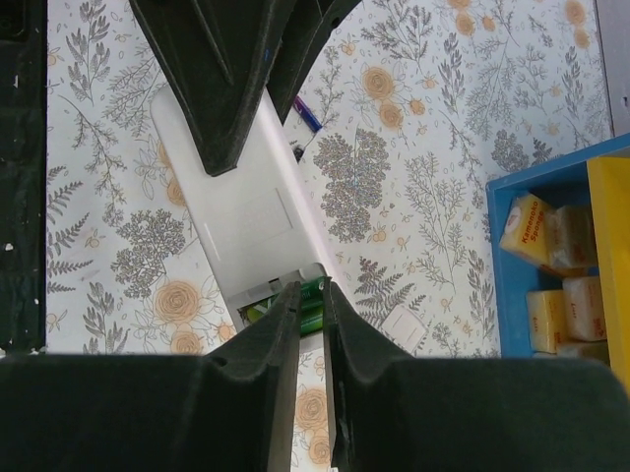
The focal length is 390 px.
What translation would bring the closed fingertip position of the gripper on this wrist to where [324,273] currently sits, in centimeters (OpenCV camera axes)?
(0.5, -0.6, 0.5)

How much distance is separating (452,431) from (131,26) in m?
0.45

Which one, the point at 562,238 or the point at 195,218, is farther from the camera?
the point at 562,238

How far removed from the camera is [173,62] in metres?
0.15

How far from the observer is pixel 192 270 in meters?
0.37

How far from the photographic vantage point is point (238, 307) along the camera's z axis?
168 mm

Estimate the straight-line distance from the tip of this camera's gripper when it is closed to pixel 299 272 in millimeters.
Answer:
11

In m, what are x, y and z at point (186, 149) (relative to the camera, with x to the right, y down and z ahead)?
(-0.056, -0.039, 0.167)

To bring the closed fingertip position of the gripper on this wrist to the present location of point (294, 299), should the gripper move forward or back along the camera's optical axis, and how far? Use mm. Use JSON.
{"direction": "back", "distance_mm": 25}

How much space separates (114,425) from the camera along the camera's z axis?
31mm

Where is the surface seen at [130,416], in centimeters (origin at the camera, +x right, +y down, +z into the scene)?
(-1.5, 1.5, 3.2)

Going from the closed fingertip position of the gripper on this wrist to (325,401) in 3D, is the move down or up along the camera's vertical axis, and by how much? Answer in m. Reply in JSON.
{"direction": "down", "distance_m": 0.145}

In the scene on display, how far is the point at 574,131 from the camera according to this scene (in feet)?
1.74

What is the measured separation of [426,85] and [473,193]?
14.4 centimetres

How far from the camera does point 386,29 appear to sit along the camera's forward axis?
0.46 metres

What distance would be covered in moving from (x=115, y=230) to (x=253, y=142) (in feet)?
0.83

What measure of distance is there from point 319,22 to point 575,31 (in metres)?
0.58

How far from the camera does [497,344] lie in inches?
18.03

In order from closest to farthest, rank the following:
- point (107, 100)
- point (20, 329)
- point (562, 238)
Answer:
point (20, 329) < point (107, 100) < point (562, 238)

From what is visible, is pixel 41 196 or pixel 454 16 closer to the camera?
pixel 41 196

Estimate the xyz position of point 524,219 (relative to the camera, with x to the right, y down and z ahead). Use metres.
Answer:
(0.239, -0.024, 0.440)

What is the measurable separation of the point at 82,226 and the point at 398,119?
13.72 inches

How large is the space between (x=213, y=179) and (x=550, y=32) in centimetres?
59.2

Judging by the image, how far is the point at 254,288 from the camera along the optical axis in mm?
164

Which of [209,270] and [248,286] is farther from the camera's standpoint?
[209,270]

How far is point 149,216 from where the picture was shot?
14.24 inches

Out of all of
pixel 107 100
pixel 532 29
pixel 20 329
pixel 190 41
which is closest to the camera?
pixel 190 41
